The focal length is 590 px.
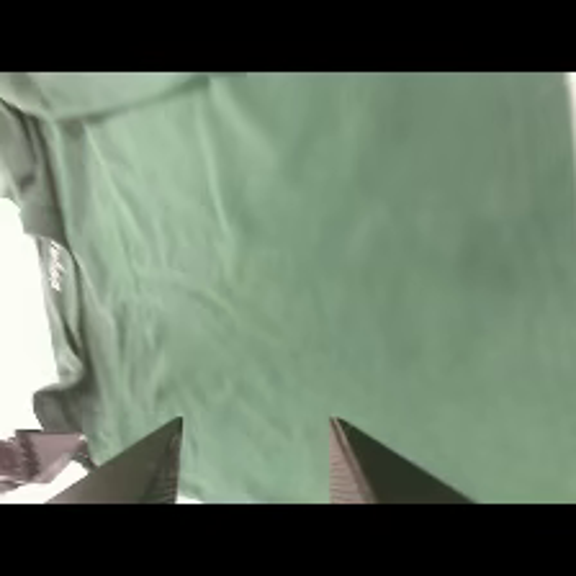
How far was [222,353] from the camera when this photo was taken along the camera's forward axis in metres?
0.374

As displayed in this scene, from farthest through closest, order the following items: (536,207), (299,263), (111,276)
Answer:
1. (111,276)
2. (299,263)
3. (536,207)

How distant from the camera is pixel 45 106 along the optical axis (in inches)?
19.72

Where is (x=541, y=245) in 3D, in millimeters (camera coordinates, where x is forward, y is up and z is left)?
(191, 24, -94)

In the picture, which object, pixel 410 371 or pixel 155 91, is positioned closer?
pixel 410 371

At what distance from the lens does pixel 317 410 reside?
0.310 metres

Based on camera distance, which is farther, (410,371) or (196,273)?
(196,273)

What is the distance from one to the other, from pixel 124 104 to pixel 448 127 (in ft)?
0.817

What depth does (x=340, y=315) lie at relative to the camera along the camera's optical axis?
0.911ft

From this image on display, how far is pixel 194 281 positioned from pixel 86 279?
0.191 m

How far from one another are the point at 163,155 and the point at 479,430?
0.246 m

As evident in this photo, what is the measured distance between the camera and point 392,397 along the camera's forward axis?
0.265m

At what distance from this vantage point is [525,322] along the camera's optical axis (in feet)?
0.666

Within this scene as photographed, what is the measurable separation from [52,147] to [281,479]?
13.75 inches

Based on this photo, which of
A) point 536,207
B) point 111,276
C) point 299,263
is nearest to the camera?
point 536,207

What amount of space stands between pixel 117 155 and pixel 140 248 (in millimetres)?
67

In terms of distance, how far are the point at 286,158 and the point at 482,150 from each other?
0.332 feet

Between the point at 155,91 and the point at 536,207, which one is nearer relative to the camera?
the point at 536,207

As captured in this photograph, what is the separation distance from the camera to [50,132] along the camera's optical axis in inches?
20.00

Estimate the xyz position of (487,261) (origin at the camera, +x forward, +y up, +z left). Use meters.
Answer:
(0.208, 0.021, -0.083)

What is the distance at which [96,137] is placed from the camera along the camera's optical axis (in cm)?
43.6

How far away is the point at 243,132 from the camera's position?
0.297 metres

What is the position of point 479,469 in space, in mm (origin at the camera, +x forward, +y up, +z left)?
(237, -60, -92)
